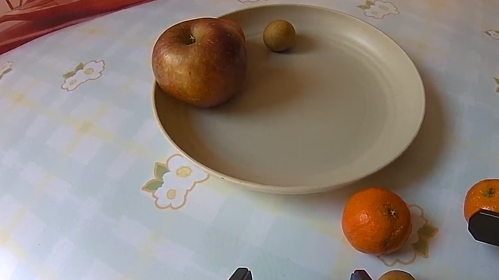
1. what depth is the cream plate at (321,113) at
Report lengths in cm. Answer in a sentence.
Along the camera's viewing axis, the cream plate at (321,113) is 26.4 cm out.
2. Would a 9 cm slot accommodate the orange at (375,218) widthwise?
yep
